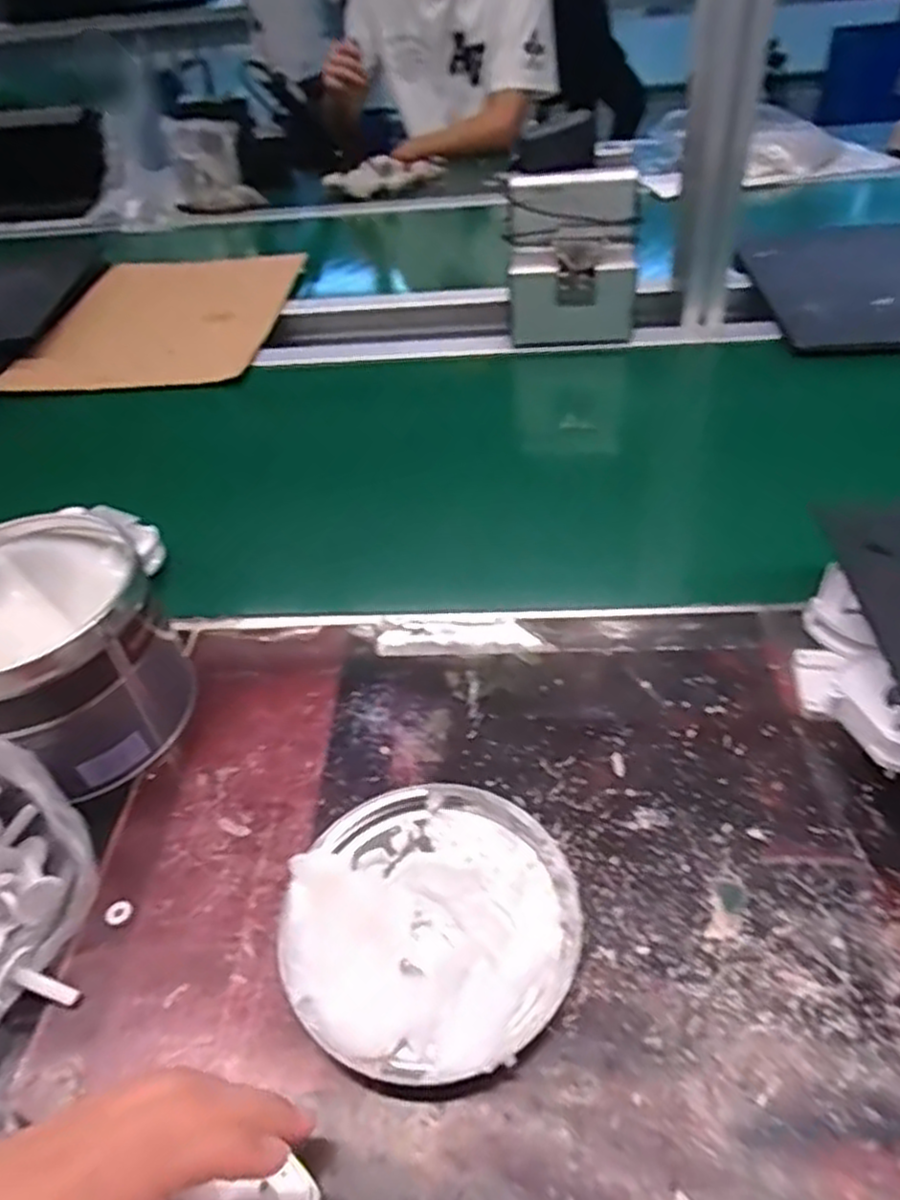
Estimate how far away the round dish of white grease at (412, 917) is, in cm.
33.6
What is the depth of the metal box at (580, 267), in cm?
76.2
